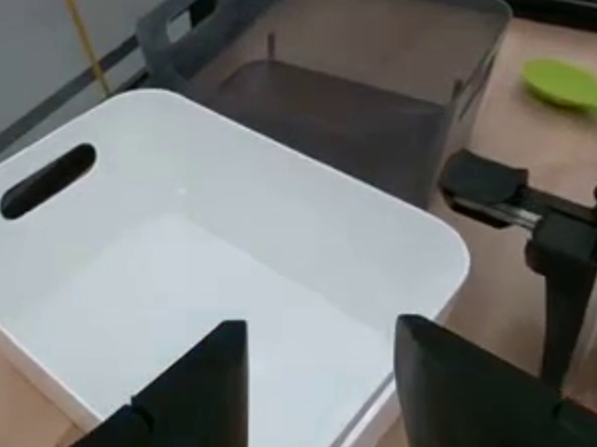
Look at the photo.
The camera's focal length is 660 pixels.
Query: How far does the camera sit from the surface at (208,1) (cm)?
Result: around 43.8 centimetres
Query: How far does the camera sit from the surface at (434,29) (cm)?
Result: around 43.9 centimetres
Query: How far does the camera sit from the surface at (450,290) (cm)?
Result: around 23.6 centimetres
Query: How far does the camera sit from the surface at (188,103) (cm)?
Result: around 31.8 centimetres
